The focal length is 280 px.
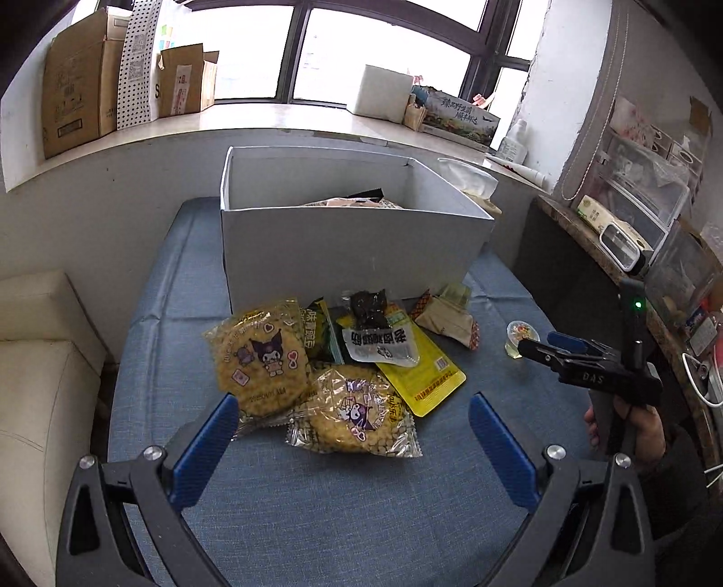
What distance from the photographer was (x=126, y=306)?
52.7cm

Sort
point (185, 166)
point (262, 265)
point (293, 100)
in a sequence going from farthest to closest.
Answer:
point (293, 100), point (185, 166), point (262, 265)

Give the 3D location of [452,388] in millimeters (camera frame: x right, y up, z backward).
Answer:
(94, -73, -254)

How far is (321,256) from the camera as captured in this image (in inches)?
9.41

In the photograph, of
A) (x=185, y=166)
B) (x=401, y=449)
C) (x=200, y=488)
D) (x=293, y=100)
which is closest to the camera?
(x=200, y=488)

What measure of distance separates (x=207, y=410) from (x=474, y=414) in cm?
10.4

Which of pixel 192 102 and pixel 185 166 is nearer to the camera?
pixel 185 166

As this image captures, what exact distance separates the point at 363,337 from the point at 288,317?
7.3 cm

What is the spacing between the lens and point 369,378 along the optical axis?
22.6 centimetres

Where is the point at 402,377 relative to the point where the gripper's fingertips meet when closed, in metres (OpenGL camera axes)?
(0.041, -0.022, -0.108)

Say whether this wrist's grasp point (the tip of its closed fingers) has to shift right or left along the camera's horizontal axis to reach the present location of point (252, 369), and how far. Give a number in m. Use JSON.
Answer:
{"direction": "left", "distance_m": 0.077}

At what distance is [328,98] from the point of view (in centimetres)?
78.5

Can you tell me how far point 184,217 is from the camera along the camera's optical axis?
37.2 cm

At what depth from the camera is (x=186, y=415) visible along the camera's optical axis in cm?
18.3

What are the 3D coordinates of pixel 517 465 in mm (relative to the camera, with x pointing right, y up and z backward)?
(50, -47, -66)

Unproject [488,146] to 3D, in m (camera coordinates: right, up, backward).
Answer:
(0.471, 0.595, -0.777)

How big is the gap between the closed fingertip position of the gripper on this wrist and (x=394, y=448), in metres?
0.092

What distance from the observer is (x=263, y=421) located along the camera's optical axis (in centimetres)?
18.8

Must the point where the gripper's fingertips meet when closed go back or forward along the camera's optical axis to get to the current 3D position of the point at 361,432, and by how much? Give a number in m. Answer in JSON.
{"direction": "forward", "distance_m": 0.058}

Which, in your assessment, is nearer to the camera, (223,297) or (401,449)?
(401,449)

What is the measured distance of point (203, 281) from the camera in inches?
11.21

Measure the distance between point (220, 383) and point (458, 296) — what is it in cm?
27.3

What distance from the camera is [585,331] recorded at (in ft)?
3.080

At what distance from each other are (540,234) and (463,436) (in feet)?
2.611

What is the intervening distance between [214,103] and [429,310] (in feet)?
3.141

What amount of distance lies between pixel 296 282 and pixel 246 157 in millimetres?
215

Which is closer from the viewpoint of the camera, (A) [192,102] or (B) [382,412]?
(B) [382,412]
